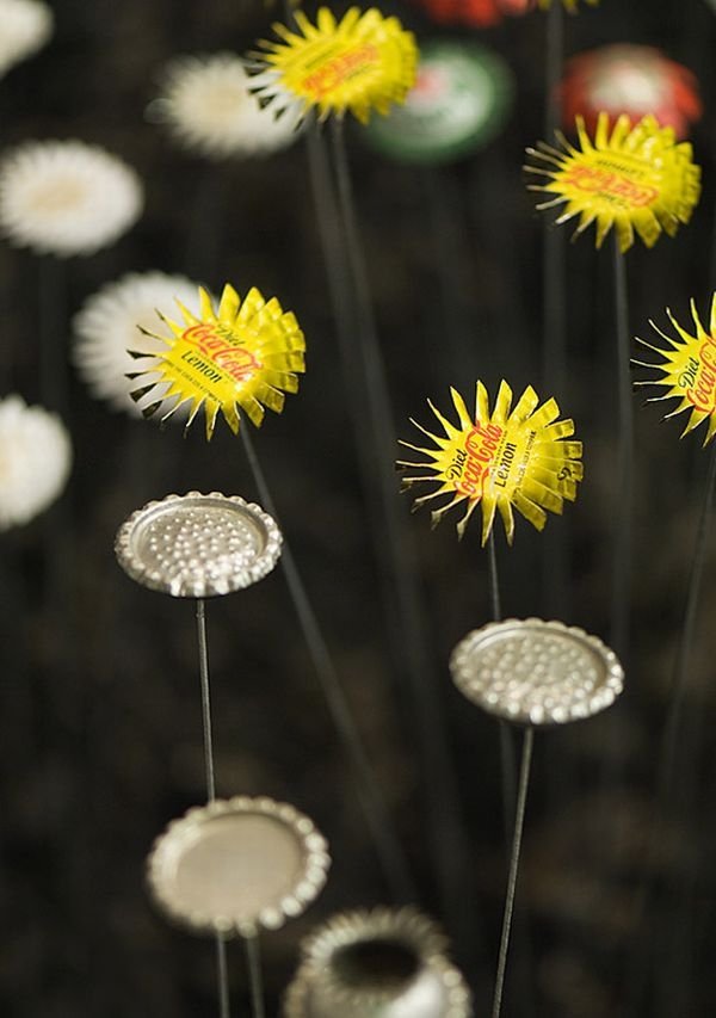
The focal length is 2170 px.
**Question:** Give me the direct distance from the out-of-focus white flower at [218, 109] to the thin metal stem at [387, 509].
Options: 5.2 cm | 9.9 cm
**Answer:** 9.9 cm

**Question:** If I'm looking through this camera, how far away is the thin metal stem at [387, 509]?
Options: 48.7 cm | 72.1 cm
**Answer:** 48.7 cm

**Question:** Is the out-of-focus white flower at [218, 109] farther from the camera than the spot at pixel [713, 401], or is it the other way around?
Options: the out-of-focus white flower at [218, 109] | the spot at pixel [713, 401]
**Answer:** the out-of-focus white flower at [218, 109]

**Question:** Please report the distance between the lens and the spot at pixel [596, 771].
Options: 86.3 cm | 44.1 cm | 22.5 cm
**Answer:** 44.1 cm

